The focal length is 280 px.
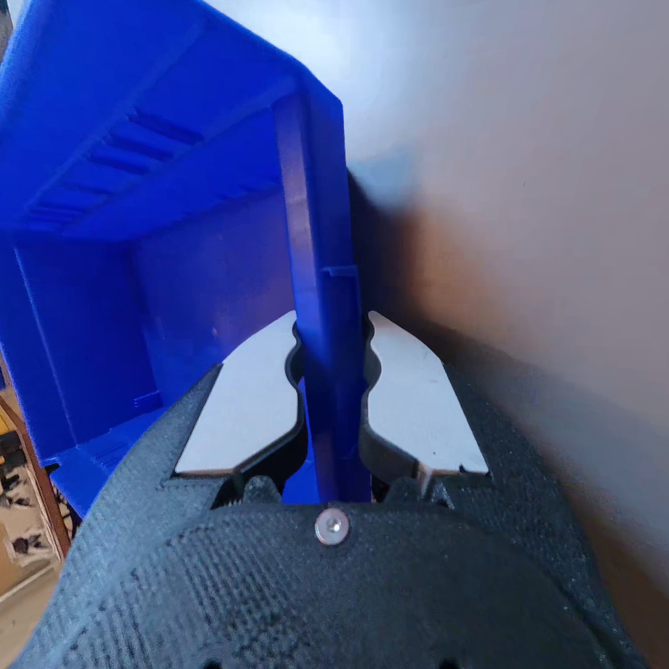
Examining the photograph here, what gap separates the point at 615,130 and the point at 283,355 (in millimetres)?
128

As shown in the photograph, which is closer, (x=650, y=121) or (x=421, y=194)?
(x=650, y=121)

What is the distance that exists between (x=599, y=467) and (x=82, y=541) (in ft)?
0.53

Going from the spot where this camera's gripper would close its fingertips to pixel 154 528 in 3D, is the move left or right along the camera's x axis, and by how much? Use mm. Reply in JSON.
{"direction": "left", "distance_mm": 33}

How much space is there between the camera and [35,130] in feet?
0.37

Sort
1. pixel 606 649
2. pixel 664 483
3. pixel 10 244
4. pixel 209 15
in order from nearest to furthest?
pixel 606 649 < pixel 209 15 < pixel 664 483 < pixel 10 244

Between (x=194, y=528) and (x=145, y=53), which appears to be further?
(x=145, y=53)

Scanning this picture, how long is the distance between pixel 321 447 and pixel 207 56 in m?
0.14

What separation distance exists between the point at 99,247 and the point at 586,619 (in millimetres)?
374

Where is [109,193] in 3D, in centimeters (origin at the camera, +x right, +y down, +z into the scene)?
(-13.8, -8.7, 17.3)

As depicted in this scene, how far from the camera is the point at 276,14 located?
0.14 m

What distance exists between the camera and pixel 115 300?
282mm

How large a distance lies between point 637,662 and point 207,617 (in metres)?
0.06

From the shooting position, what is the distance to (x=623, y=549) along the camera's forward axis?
0.11 m

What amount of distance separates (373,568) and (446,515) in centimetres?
1.6

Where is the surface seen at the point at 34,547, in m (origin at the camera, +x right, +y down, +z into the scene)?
(-1.553, 1.100, 1.452)

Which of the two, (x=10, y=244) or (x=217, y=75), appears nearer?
(x=217, y=75)

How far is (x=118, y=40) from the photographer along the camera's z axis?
7.5cm

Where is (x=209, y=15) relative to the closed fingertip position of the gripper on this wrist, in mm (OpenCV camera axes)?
(-31, -70, -75)

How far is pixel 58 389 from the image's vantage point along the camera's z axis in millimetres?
249

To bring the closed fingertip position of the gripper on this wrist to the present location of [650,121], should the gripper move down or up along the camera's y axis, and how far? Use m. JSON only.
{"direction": "up", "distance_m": 0.055}

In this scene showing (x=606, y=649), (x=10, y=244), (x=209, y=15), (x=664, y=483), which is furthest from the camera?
(x=10, y=244)

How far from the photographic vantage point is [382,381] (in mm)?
87

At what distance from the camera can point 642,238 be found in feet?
0.30

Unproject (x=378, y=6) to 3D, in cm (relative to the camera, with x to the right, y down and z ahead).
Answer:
(1.8, -13.7, 11.7)

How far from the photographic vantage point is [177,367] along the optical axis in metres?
0.28

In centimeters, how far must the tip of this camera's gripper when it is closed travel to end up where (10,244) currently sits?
28.0
